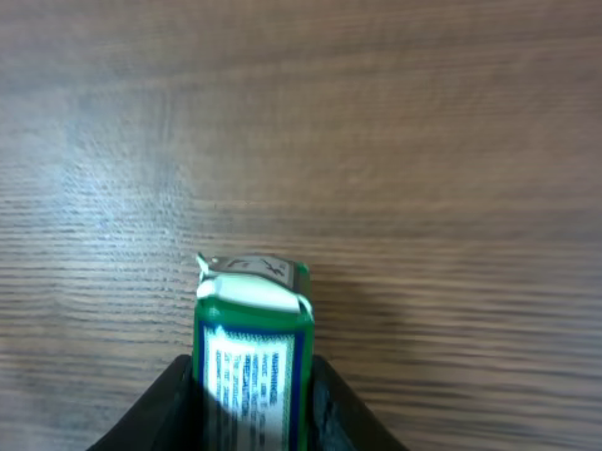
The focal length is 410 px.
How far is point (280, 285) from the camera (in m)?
0.08
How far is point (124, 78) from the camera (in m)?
0.15
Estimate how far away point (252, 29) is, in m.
0.14
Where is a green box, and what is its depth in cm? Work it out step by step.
Location: (252, 318)
Endpoints: (193, 352), (311, 354)
Apparent size = √((311 − 193)² + (354 − 352)²) = 118 px
Actual size ≈ 2.3 cm
Distance = focal length × actual size / apparent size = 410 × 2.3 / 118 = 8.0 cm
